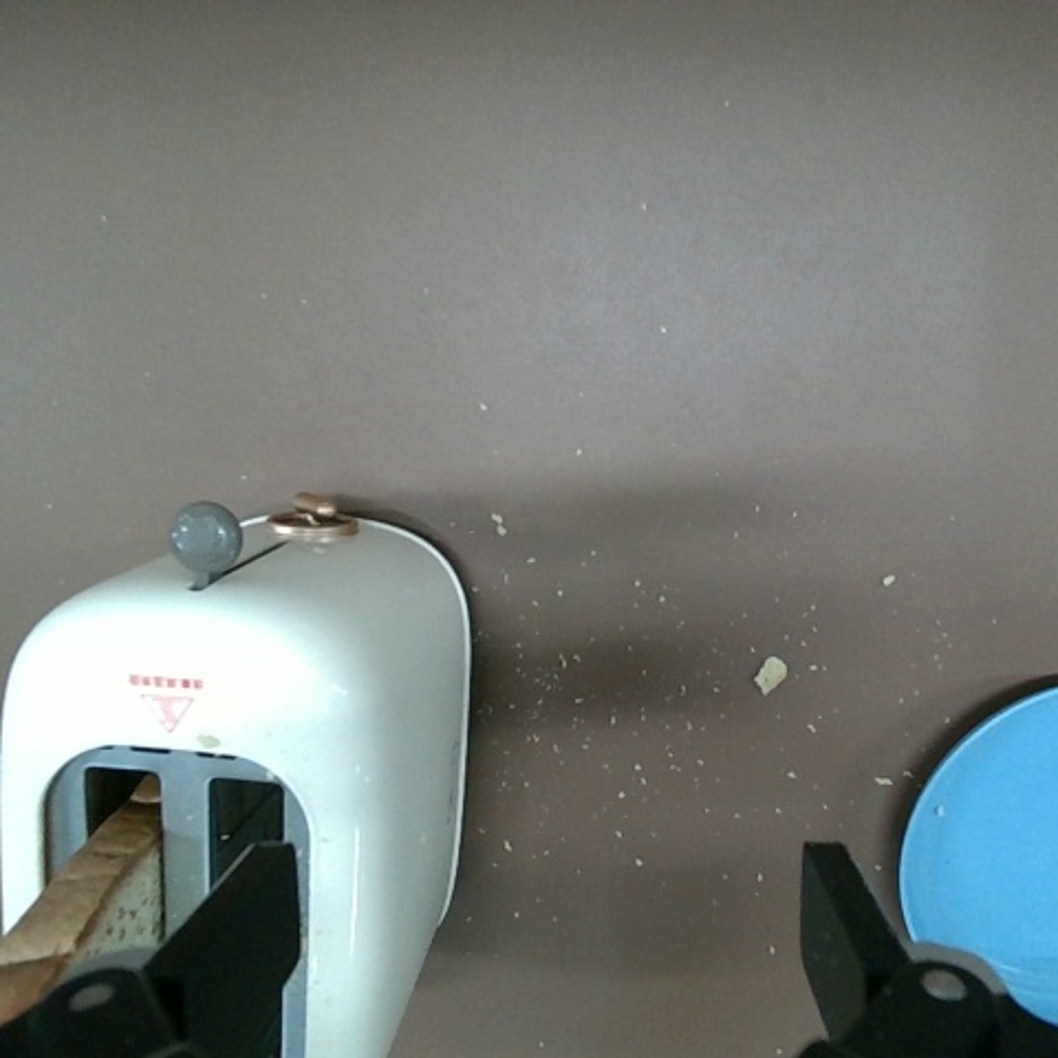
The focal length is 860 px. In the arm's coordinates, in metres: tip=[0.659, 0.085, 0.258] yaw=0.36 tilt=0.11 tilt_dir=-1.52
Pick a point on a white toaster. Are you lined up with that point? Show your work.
White toaster: pixel (245, 730)
Where the gripper would land: (604, 559)
Gap right in the picture: about -0.108 m
Gap up in the picture: about -0.018 m
Picture right, in the arm's axes = (cos(yaw), sin(yaw)) = (cos(0.36), sin(0.36)) = (0.936, 0.352)
Picture up, in the arm's axes = (-sin(yaw), cos(yaw)) = (-0.352, 0.936)
Move = gap right * picture right + gap up * picture up = -0.108 * (0.936, 0.352) + (-0.018) * (-0.352, 0.936) = (-0.095, -0.055) m
Target = tip + move = (0.659, 0.085) + (-0.095, -0.055) = (0.564, 0.030) m
Length of the move = sqrt((-0.095)^2 + (-0.055)^2) = 0.110 m
Lined up (within 0.02 m)? 0.110 >= 0.02, so no
